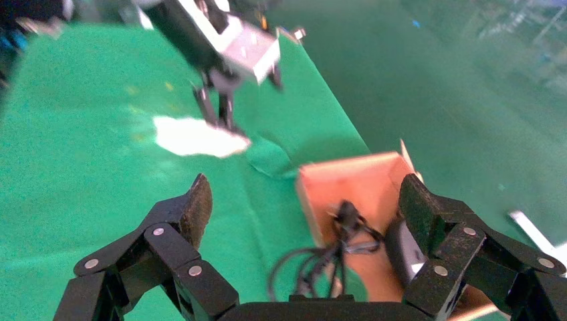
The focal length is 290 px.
distant one of the surface at (49, 285), the surface at (293, 174)	The surface at (293, 174).
distance camera to the surface at (112, 95)	52.1 centimetres.
distance from camera to the surface at (156, 62)	60.0 centimetres.
farther object (the surface at (99, 78) | the surface at (147, 33))	The surface at (147, 33).
depth reading for the surface at (101, 284)	7.8 centimetres.
distance between the surface at (49, 285) and the surface at (101, 284)	34.4 centimetres.
straight-line distance the surface at (147, 33) to the surface at (112, 95)	22.2 centimetres.
